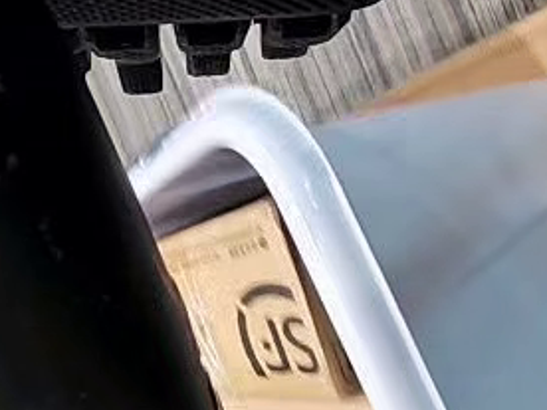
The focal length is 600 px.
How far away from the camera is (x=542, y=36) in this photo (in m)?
0.53

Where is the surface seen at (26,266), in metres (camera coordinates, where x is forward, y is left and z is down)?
(0.055, 0.024, 0.006)

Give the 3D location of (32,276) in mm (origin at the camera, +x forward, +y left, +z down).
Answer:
(56, 24, 7)

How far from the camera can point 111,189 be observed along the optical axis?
6.3 centimetres

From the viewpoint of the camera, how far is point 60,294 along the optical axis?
0.189 feet

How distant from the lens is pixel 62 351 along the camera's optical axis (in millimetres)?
59

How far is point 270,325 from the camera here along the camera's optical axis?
0.44 m

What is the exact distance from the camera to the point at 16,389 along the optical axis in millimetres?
59

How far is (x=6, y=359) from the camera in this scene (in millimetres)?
57

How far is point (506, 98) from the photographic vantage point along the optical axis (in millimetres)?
479

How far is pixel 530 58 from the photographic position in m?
0.53

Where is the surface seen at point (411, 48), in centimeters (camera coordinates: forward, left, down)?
(77.8, -15.8, -18.7)
